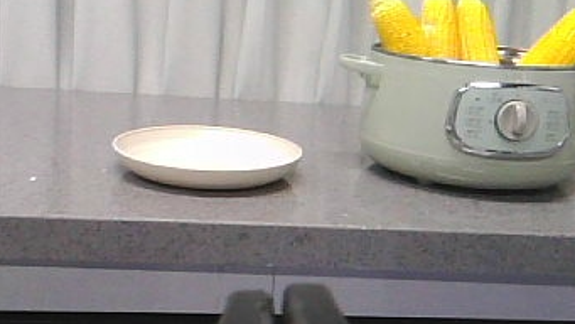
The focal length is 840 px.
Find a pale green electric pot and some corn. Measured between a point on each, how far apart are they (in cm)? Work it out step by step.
Pale green electric pot: at (474, 125), depth ~ 81.8 cm
Corn: at (560, 46), depth ~ 93.0 cm
Offset across the image ~ 15.0 cm
Depth offset = 93.0 - 81.8 = 11.2 cm
Straight-line distance = sqrt(offset across the image**2 + depth offset**2) = sqrt(15.0**2 + 11.2**2) = 18.7 cm
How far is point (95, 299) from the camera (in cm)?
71.6
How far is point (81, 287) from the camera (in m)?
0.714
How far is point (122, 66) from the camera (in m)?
1.332
